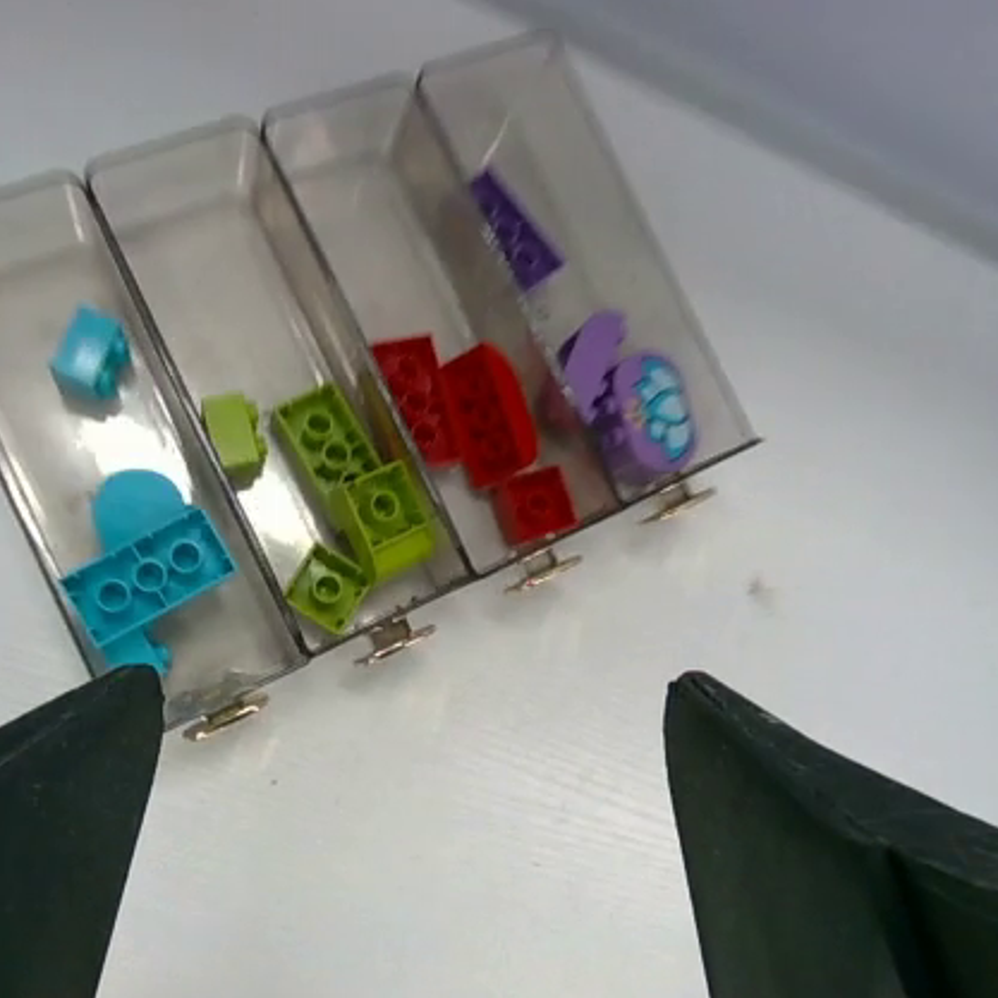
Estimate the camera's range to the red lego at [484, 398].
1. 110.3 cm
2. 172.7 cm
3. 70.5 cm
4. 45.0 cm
4.
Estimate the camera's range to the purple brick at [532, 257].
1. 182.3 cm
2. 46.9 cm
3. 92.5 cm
2.
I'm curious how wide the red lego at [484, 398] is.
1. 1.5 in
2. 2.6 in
1.
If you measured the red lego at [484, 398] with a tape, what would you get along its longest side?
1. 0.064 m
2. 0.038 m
1.
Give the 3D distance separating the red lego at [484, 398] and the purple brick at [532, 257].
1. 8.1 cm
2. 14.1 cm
1.
